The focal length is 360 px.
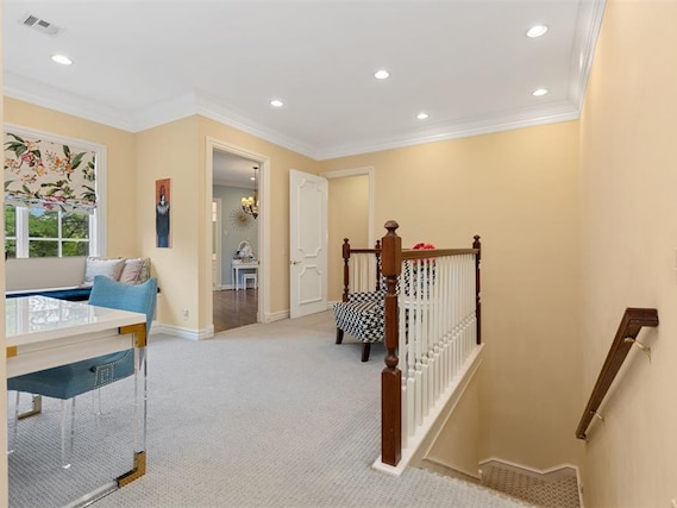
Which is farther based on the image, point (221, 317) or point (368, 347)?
point (221, 317)

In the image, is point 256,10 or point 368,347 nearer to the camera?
point 256,10

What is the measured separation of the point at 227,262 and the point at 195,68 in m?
6.13

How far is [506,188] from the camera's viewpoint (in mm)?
4122

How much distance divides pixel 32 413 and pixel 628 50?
3.71 metres

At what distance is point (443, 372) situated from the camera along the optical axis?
2.37 meters

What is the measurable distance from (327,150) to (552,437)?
4.71 metres

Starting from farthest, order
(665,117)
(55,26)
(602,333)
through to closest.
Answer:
1. (55,26)
2. (602,333)
3. (665,117)

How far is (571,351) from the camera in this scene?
370cm

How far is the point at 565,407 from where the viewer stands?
369 cm

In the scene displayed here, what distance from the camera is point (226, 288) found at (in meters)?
8.83

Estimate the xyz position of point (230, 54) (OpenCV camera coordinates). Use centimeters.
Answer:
(-89, -166, 300)

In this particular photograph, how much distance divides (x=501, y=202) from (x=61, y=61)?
15.0ft

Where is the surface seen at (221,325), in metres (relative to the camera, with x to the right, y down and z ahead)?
(-1.51, 0.94, 4.72)

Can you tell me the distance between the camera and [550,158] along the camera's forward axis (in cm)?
387

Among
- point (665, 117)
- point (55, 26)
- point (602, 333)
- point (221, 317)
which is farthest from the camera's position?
point (221, 317)

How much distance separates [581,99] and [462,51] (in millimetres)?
1478

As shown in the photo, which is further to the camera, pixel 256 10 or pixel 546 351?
pixel 546 351

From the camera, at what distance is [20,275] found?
3686 millimetres

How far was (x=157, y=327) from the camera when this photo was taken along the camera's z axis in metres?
4.21

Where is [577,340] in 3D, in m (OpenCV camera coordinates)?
(2.55, 0.93, 3.66)

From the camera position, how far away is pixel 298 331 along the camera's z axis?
4.22 m

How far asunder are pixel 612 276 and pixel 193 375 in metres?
2.96
